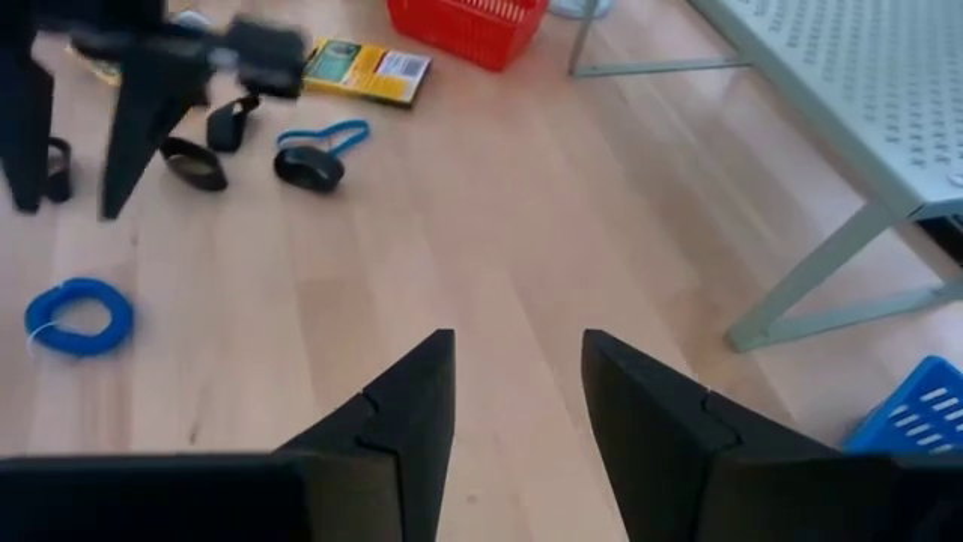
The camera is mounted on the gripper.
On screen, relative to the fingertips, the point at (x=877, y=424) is lower.
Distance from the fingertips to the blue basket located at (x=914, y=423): 33.1 centimetres.
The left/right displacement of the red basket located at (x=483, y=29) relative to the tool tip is 0.8 centimetres to the left.
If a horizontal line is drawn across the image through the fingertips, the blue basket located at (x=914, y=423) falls below it.
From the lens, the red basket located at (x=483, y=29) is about 44.8 centimetres away.
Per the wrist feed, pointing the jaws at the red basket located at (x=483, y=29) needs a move up.
